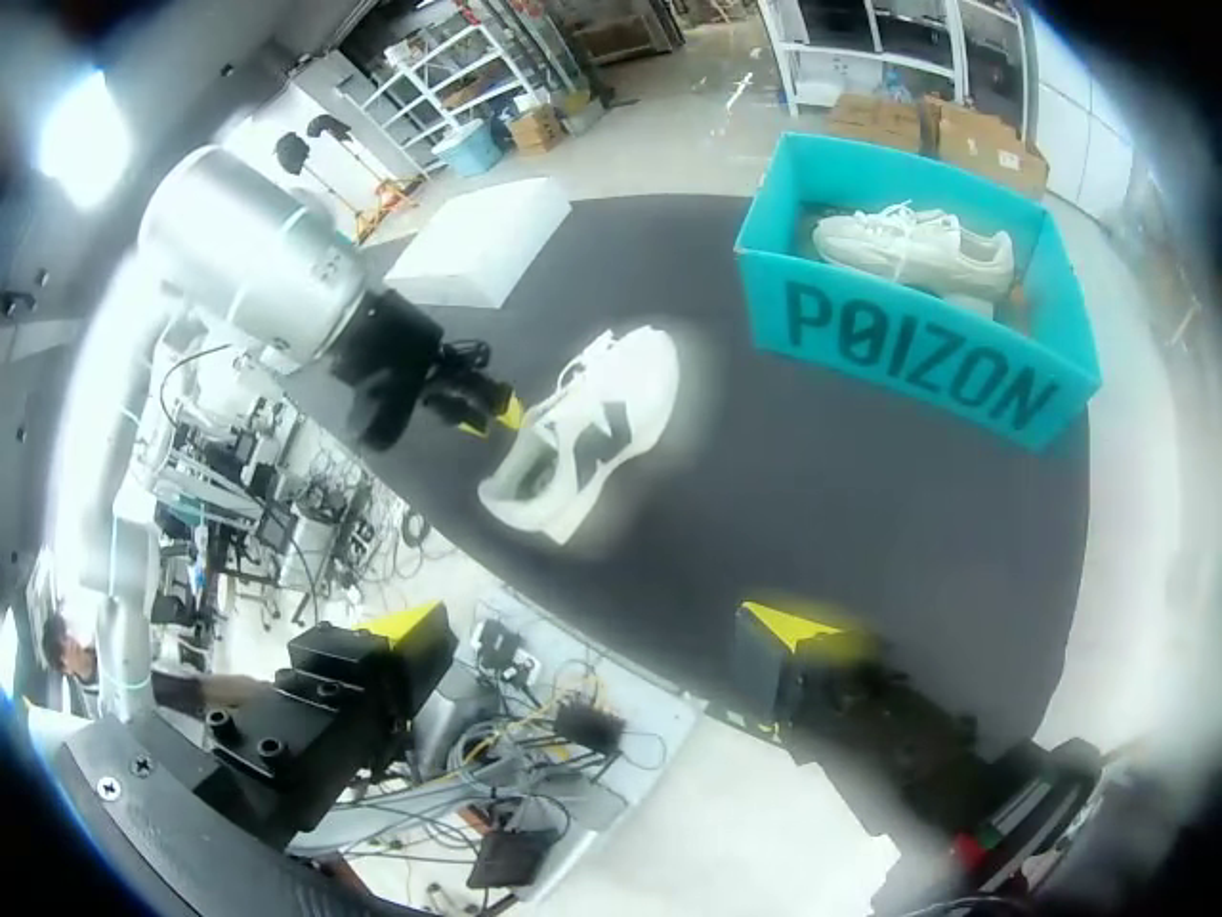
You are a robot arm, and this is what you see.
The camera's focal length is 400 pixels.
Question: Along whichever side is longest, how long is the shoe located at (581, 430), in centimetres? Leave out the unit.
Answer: 29.0

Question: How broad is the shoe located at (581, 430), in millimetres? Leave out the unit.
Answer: 112

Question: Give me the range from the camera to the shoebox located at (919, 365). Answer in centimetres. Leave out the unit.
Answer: 30.2

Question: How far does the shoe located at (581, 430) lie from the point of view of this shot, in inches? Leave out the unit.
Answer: 16.5

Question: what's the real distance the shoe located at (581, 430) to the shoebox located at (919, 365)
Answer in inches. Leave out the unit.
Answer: 14.5

